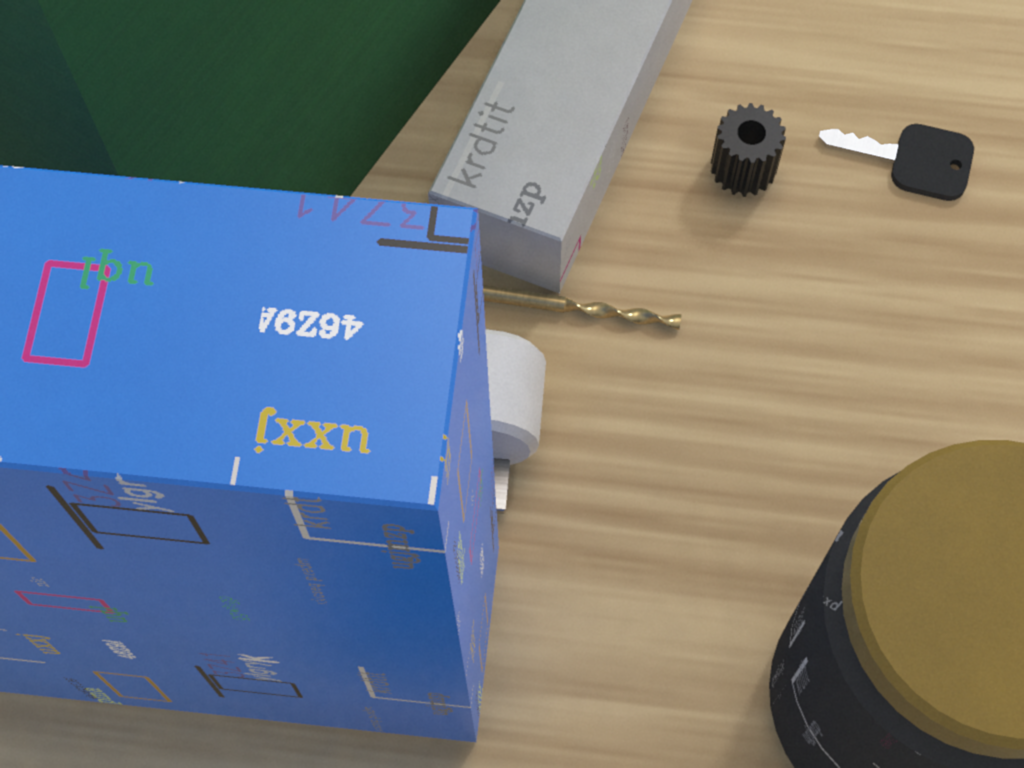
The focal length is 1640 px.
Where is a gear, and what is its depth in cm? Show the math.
Location: (747, 149)
Edge pixels: (739, 191), (756, 108)
Size in the image = sqrt((756 - 739)^2 + (191 - 108)^2) = 85 px
Real size ≈ 2.8 cm
Distance = focal length * real size / size in the image = 1640 * 2.8 / 85 = 54.0 cm
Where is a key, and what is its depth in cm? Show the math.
Location: (916, 158)
Edge pixels: (819, 135), (969, 170)
Size in the image = sqrt((969 - 819)^2 + (170 - 135)^2) = 154 px
Real size ≈ 5.1 cm
Distance = focal length * real size / size in the image = 1640 * 5.1 / 154 = 54.3 cm
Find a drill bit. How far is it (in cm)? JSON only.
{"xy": [571, 305], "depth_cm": 52.7}
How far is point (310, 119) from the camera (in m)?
0.488
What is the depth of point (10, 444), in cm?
28.5
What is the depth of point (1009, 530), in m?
0.373
